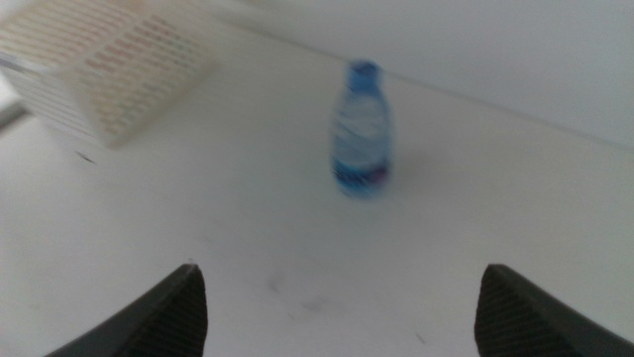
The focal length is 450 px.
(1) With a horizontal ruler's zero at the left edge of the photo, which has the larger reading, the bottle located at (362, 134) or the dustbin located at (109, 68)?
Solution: The bottle.
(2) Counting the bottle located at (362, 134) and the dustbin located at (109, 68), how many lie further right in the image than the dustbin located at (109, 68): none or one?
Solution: One.
